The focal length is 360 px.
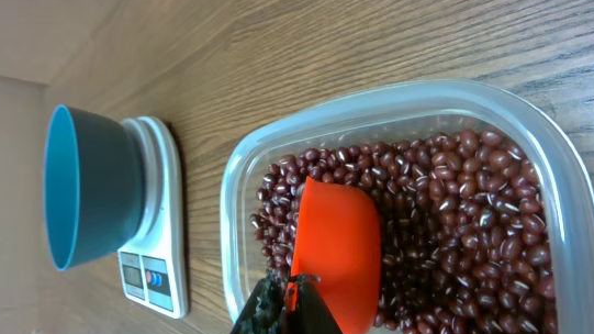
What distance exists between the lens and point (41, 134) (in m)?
0.998

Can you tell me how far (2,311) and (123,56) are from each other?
84.6 cm

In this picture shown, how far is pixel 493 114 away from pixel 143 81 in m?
0.467

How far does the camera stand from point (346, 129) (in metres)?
0.149

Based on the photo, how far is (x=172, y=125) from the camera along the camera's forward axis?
0.407m

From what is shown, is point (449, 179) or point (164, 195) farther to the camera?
point (164, 195)

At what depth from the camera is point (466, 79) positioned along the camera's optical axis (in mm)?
175

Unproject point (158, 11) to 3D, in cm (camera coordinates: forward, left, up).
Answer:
(44.8, 17.5, 19.6)

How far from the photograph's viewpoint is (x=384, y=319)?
0.551 ft

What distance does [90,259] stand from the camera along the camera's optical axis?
343mm

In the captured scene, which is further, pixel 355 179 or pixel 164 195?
pixel 164 195

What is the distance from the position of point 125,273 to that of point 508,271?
44.8 centimetres

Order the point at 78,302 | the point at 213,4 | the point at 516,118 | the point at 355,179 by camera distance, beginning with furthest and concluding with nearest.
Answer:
1. the point at 78,302
2. the point at 213,4
3. the point at 355,179
4. the point at 516,118

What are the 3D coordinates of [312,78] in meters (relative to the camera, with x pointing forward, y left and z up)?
(0.251, -0.011, 0.062)

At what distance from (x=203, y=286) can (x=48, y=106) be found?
0.898 m

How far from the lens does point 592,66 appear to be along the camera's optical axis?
5.53 inches

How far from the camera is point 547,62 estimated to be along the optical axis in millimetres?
151

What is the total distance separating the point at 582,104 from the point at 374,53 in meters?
0.108

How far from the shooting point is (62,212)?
418 mm

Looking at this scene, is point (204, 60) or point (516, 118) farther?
point (204, 60)

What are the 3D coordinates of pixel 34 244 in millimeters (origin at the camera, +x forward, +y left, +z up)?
(982, 731, -216)

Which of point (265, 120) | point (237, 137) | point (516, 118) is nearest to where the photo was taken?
point (516, 118)

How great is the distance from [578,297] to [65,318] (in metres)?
0.928
